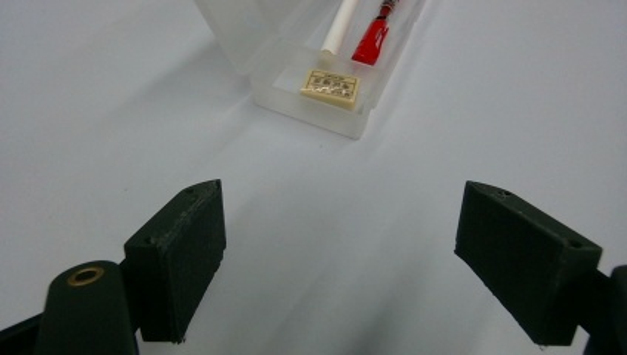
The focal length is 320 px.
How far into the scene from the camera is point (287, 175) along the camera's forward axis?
17.4 cm

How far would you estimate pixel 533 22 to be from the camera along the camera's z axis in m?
0.256

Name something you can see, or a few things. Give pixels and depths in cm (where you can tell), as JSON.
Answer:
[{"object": "clear case", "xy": [311, 82]}, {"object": "red pen", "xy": [374, 37], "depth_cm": 22.5}, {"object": "white stick", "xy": [345, 25], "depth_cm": 23.6}, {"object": "eraser", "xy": [331, 83], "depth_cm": 19.6}]

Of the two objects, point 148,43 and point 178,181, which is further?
point 148,43

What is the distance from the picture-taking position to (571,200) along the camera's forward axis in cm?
16.8

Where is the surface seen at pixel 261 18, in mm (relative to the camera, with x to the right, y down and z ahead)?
(-32, -97, 194)

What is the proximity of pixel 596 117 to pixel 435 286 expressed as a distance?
0.161 m

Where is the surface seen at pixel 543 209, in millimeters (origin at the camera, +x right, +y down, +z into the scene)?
(119, 16, 165)

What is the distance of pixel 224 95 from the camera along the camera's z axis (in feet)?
0.680

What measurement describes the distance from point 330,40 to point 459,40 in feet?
0.333

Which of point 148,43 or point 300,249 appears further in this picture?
point 148,43

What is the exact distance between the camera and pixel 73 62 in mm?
222

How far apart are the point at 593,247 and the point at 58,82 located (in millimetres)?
280

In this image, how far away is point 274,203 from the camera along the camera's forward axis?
0.165 metres

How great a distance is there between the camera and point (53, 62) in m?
0.222

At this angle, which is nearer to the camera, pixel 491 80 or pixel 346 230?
pixel 346 230

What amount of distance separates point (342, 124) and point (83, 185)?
0.144m

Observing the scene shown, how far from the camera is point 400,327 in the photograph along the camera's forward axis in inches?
5.27
